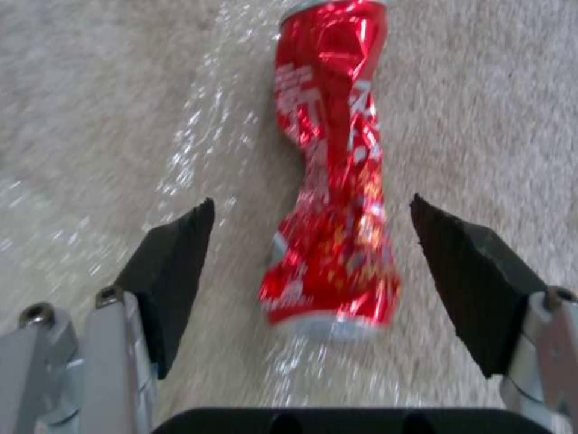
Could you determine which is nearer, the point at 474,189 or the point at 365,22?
the point at 365,22

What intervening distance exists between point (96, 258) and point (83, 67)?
0.075 metres

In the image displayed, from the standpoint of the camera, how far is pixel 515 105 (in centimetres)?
18.3

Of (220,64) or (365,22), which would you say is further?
(220,64)

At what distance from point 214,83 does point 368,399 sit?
0.508 ft

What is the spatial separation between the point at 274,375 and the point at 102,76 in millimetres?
148

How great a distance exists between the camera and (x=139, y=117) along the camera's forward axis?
0.503 feet

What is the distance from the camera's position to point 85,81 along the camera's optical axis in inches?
5.93

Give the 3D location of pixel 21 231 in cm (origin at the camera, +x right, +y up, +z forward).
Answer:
(-13.3, -0.4, 14.3)

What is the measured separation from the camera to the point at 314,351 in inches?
6.31

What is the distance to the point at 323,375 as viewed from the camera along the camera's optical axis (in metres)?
0.160

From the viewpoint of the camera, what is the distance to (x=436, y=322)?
0.170 meters

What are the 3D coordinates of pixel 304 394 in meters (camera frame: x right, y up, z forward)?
(0.007, -0.070, 0.158)

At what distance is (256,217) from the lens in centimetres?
15.9

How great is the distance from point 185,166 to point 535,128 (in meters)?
0.212

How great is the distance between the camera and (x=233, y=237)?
15.7cm
